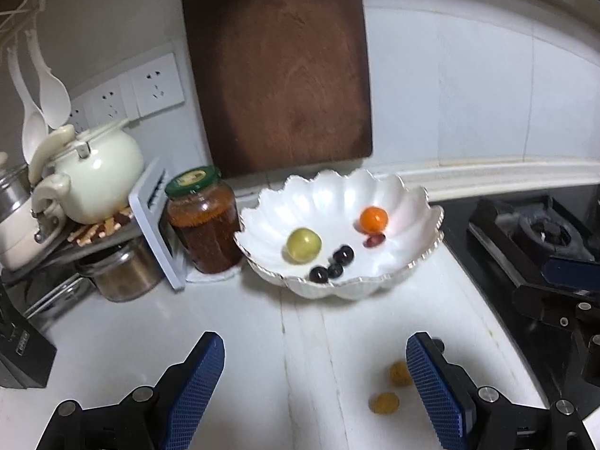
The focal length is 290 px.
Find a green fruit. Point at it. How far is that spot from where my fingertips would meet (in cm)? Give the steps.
Where the fingertips would meet: at (314, 334), depth ≈ 13.1 cm
Green fruit: at (303, 243), depth ≈ 38.3 cm
Forward = object depth − fingertip depth = 38.3 − 13.1 = 25.2 cm
Right of the fingertips ≈ -1.5 cm
Down from the fingertips ≈ -5.5 cm
Total distance = √(forward² + right² + down²) = √(25.2² + (-1.5)² + (-5.5)²) = 25.8 cm
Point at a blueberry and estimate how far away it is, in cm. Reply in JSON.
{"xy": [343, 256], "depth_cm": 38.2}
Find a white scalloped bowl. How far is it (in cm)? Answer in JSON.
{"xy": [330, 202], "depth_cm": 49.9}
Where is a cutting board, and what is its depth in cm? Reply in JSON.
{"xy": [274, 31], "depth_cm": 32.2}
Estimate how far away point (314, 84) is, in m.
0.383
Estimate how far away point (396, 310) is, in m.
0.336
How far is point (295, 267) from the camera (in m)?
0.402
